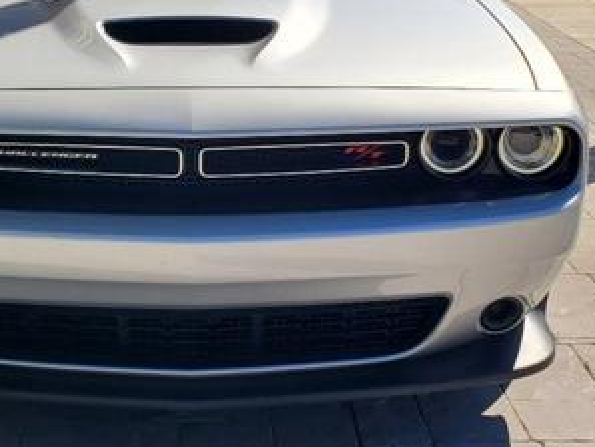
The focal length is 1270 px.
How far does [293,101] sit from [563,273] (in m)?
2.17

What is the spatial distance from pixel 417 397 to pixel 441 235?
0.96m

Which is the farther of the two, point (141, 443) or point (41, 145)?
point (141, 443)

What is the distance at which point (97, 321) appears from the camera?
127 inches

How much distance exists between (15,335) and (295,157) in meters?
0.87

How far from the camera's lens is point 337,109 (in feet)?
10.4

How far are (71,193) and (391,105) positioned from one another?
0.84m

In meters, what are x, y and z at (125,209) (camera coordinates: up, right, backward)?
(0.03, -0.43, -3.15)

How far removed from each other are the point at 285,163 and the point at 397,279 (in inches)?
15.7

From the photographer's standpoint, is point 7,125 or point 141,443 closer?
point 7,125

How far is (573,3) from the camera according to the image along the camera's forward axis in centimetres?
1136

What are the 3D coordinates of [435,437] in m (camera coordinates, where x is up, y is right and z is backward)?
(-0.61, 0.39, -3.76)

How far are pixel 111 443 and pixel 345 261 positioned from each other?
992 mm

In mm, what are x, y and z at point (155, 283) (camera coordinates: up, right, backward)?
(-147, -346, -3088)

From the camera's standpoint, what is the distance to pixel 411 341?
3.40 meters

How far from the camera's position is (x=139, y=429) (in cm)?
374

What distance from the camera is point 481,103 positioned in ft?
10.7

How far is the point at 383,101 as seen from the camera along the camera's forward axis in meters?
3.20

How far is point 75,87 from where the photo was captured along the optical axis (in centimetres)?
314

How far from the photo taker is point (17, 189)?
3206mm
